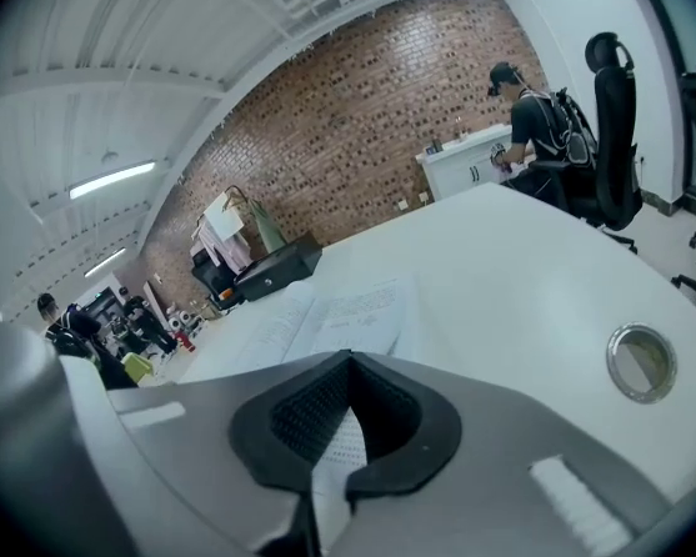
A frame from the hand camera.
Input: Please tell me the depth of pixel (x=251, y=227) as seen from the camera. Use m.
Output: 2.496 m
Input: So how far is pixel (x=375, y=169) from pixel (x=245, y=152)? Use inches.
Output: 64.4 in
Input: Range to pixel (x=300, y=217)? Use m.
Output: 2.274 m
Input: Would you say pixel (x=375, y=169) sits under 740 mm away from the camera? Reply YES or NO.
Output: NO
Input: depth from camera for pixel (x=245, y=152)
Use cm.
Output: 187.6 cm
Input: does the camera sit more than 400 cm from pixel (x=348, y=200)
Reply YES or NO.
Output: NO
